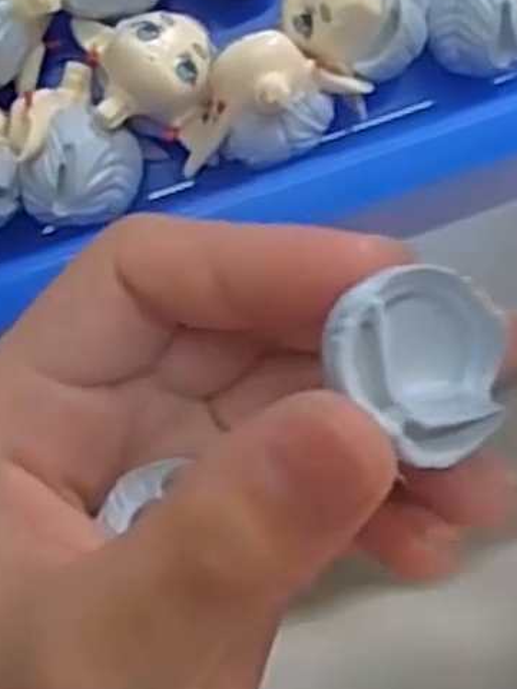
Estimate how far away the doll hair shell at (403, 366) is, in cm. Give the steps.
Edges: (419, 263), (420, 470)
Physical span ≈ 2.6 cm
Apparent span = √((420 - 419)² + (470 - 263)²) = 207 px
Focal length ≈ 1060 px
Distance = focal length · physical span / apparent span = 1060 · 2.6 / 207 = 13.3 cm
